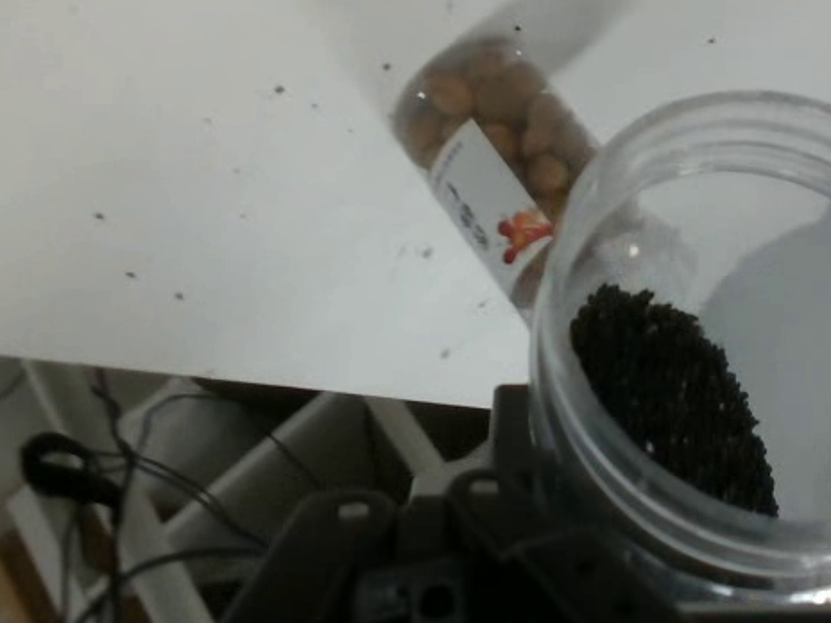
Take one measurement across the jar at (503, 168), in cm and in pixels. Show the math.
True size ≈ 5.9 cm
Edge pixels: (448, 210), (573, 116)
Size in pixels = sqrt((573 - 448)^2 + (210 - 116)^2) = 156 px
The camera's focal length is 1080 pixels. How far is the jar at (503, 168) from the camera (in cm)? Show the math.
Depth = focal length * true size / size in pixels = 1080 * 5.9 / 156 = 40.8 cm
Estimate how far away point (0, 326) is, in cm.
39.3
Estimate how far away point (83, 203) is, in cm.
36.6
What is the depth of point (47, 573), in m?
1.558
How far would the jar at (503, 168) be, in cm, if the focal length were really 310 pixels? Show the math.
Depth = focal length * true size / size in pixels = 310 * 5.9 / 156 = 11.7 cm
